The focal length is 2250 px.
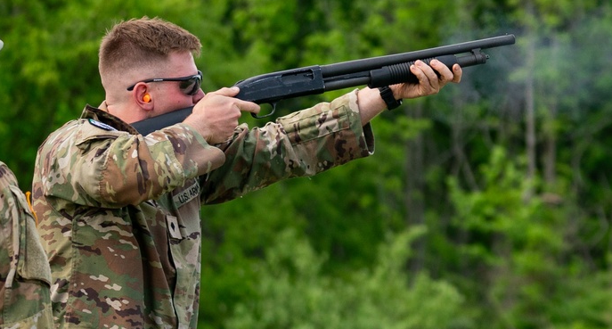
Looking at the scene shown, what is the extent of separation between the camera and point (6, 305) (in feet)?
21.0

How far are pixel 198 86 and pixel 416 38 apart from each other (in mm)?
47583

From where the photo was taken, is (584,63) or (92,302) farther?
(584,63)

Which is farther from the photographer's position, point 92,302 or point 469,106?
point 469,106

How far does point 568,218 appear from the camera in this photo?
5609cm

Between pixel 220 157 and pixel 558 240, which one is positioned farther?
pixel 558 240

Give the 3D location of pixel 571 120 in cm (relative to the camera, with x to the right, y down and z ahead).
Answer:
(687, -113, 5845)

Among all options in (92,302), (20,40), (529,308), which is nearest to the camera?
(92,302)

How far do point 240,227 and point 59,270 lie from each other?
4074cm

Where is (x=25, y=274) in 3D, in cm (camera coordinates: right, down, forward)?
(-81, 32, 647)

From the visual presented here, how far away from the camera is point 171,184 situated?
25.8 feet

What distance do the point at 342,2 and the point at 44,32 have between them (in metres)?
22.4

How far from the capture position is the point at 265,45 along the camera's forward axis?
5584 cm

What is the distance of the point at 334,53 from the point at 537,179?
237 inches

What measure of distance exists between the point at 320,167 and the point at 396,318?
3434 centimetres

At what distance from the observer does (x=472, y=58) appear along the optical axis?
397 inches

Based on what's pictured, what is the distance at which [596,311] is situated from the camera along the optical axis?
4770 cm

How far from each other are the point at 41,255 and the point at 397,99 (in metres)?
3.61

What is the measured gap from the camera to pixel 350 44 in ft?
186

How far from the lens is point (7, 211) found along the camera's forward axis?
6510 millimetres

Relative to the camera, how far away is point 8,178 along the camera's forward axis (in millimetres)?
6623

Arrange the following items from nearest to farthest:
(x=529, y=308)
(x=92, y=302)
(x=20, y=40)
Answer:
(x=92, y=302)
(x=20, y=40)
(x=529, y=308)

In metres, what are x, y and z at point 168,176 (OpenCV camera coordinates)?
(-0.48, 0.04, 7.84)
